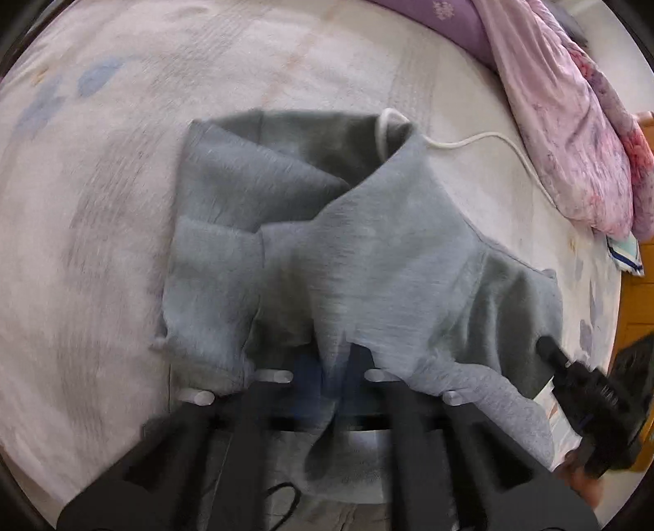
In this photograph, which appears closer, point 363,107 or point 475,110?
point 363,107

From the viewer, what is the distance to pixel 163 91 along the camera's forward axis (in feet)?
0.489

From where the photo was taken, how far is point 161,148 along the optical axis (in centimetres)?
15.2

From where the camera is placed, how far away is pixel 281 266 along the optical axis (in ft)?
0.457

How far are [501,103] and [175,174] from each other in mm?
460

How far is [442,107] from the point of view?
23.2 centimetres

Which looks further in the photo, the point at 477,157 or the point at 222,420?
the point at 477,157

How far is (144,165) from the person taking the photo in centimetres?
14.8

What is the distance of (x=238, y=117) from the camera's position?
0.528 ft

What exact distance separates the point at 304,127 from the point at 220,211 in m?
0.087

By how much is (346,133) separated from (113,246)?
7.72 inches

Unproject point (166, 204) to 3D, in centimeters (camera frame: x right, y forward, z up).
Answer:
(-11.7, 15.4, 4.4)

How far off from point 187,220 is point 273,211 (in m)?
0.058

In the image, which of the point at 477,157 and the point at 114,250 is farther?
the point at 477,157

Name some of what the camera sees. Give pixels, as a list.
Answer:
- white cord (492, 135)
- pale patterned bed sheet (100, 204)

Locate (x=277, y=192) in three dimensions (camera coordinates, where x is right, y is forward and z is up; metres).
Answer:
(-0.033, 0.159, 0.048)

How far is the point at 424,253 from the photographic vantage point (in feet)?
0.514

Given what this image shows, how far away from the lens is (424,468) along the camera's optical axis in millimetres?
43
